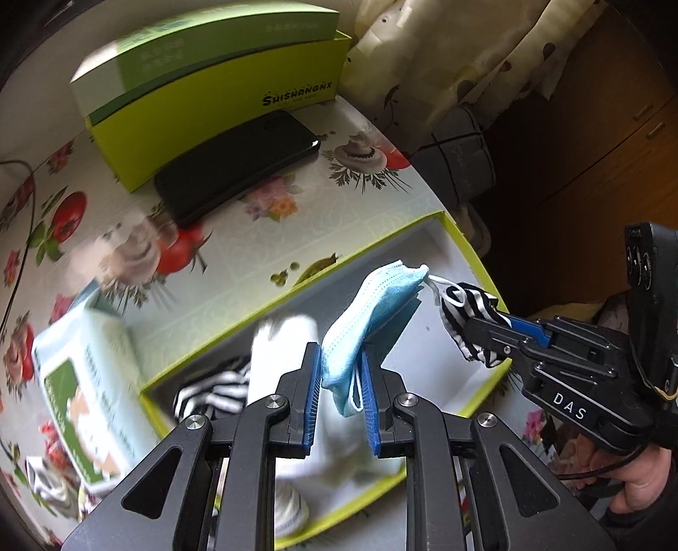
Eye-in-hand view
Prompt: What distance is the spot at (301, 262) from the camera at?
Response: Looking through the camera, the spot at (301, 262) is about 20.9 centimetres away.

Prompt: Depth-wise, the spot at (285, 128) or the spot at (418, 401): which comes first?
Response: Comparing how far the spot at (285, 128) and the spot at (418, 401) are from the camera, the nearer is the spot at (418, 401).

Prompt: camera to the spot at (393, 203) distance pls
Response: The distance between the lens and the spot at (393, 203) is 24.6 centimetres.

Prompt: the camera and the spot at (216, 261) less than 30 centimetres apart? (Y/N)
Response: Y.

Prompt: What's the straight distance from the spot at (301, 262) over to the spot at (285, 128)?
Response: The distance from the spot at (301, 262) to the spot at (285, 128) is 15.0 centimetres.

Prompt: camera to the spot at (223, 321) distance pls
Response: The range from the camera to the spot at (223, 321) is 18.3 centimetres.

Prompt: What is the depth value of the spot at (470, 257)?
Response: From where the picture was taken, the spot at (470, 257) is about 21.2 centimetres away.

